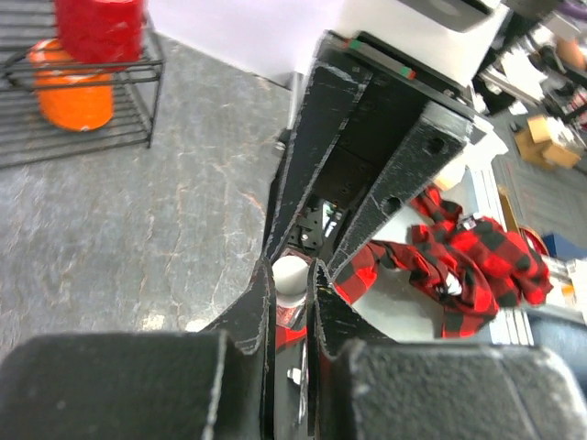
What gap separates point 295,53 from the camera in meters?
0.723

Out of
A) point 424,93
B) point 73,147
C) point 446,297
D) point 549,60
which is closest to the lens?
point 424,93

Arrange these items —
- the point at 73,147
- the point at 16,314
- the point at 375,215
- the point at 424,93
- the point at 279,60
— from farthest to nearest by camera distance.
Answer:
the point at 279,60
the point at 73,147
the point at 16,314
the point at 375,215
the point at 424,93

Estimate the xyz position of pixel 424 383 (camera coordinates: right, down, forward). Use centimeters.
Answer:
(1.1, 1.4, 3.1)

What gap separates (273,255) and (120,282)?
0.351 metres

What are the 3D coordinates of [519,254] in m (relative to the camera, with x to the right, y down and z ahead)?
(0.412, 0.062, 0.664)

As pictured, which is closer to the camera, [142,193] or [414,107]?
[414,107]

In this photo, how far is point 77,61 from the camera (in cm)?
39.0

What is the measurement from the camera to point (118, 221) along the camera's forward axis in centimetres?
47.8

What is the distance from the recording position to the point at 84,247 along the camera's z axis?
446 mm

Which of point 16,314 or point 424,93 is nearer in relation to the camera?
point 424,93

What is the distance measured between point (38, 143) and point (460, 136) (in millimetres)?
533

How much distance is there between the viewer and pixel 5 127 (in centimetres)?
46.0

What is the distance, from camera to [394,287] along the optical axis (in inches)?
25.18

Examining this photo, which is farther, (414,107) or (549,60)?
(549,60)

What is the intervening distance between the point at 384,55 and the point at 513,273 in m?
0.670

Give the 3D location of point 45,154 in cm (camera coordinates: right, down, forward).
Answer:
(-33.4, -8.8, 46.9)

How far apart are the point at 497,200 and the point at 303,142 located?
909mm

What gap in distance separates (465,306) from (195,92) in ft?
1.976

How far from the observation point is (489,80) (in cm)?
118.6

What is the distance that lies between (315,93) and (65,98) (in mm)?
439

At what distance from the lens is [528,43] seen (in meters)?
1.191

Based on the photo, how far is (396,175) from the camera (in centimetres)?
15.1
